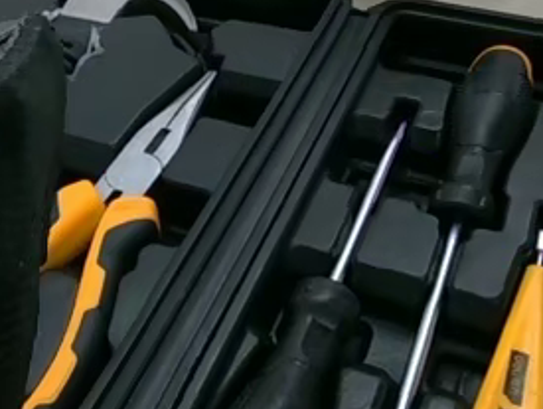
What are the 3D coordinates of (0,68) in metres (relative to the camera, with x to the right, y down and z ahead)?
(-0.027, -0.014, 0.076)

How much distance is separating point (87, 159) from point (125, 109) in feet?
0.074

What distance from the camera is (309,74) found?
0.901 ft

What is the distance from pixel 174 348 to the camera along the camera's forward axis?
0.206 meters

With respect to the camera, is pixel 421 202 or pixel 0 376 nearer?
pixel 0 376

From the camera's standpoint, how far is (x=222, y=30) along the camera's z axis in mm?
304

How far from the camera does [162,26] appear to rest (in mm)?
307

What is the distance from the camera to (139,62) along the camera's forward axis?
0.291 m

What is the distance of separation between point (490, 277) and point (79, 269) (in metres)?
0.118

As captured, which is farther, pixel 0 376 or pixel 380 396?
pixel 380 396

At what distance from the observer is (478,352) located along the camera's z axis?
8.66 inches

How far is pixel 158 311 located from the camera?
0.212 metres

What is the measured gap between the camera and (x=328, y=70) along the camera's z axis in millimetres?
277

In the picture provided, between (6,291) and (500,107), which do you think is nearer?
(6,291)

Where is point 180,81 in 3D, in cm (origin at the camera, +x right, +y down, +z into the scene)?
(-3.3, -4.5, 28.1)

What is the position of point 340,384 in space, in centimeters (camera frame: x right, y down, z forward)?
(1.8, 4.5, 20.4)

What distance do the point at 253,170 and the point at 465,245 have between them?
0.068 metres

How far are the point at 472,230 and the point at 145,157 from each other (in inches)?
4.20

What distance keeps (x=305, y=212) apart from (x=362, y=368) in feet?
0.176

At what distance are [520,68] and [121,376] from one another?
17.1 centimetres

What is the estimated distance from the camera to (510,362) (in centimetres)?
20.8
